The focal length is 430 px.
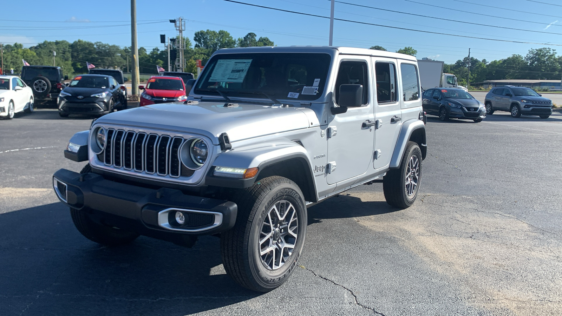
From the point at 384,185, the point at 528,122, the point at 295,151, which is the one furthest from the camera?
the point at 528,122

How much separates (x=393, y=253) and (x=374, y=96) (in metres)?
1.75

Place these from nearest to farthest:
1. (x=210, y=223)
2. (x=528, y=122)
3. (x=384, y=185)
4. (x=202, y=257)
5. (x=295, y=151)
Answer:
(x=210, y=223)
(x=295, y=151)
(x=202, y=257)
(x=384, y=185)
(x=528, y=122)

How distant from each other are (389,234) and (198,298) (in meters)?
2.51

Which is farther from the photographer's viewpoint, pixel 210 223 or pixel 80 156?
pixel 80 156

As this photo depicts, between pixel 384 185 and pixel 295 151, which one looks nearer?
pixel 295 151

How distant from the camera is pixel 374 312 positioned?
10.6 feet

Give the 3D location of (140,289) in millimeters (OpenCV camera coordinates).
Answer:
(-1114, 1044, 3447)

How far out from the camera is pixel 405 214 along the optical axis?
5.82 m

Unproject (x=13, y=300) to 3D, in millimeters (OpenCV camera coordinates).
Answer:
(-1958, 1044, 3176)

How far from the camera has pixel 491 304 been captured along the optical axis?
3.42m

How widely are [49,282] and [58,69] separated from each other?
19.3 meters

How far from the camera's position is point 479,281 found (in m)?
3.84

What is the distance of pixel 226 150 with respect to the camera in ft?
10.3

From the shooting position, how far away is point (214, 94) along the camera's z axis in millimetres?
4664

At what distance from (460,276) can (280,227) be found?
5.70ft

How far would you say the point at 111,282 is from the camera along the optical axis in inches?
140

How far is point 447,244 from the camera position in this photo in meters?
4.73

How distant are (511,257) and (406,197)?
5.42 feet

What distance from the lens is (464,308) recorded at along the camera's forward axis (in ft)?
10.9

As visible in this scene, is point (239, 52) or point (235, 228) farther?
point (239, 52)

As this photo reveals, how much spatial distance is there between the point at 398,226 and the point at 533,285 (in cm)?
170

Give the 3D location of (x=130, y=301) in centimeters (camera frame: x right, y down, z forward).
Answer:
(-113, 107, 326)
